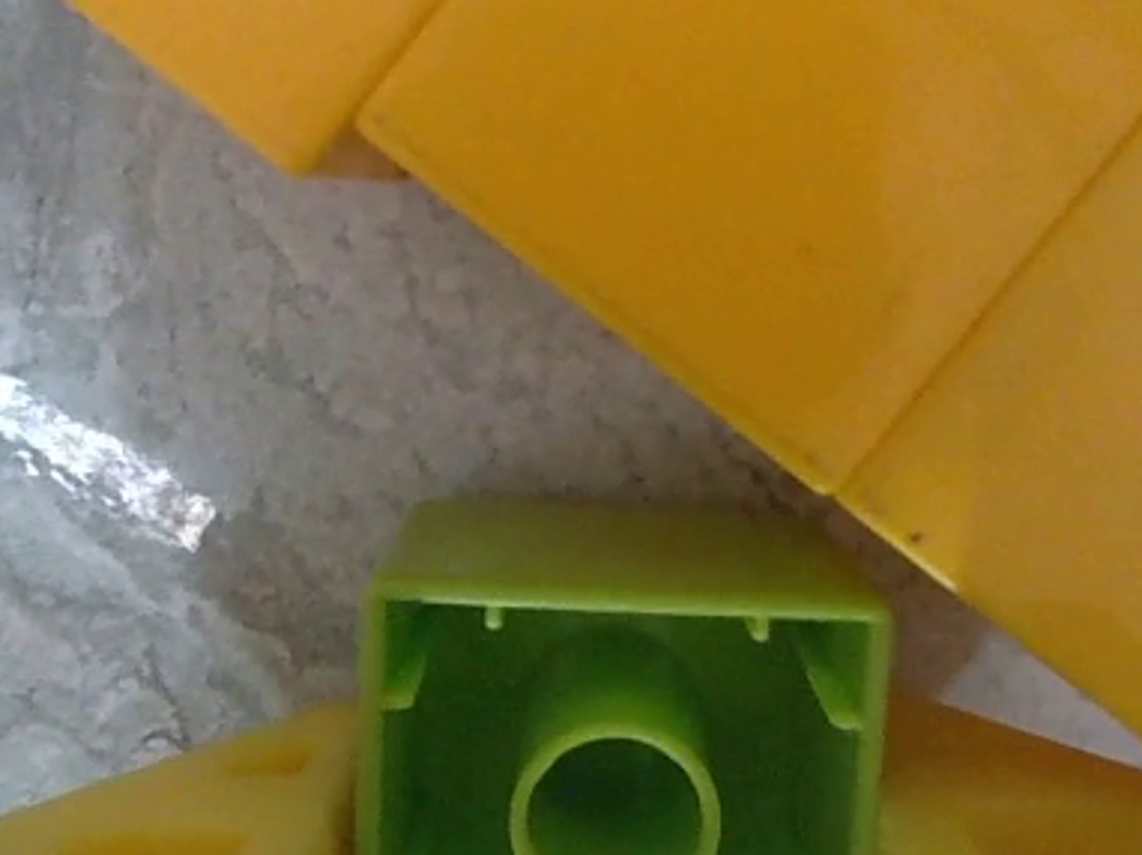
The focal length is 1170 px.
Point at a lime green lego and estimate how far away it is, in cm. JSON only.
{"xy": [626, 707], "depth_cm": 7.5}
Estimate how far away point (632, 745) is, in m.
0.088
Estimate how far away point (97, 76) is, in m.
0.089
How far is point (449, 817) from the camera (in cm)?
8.9
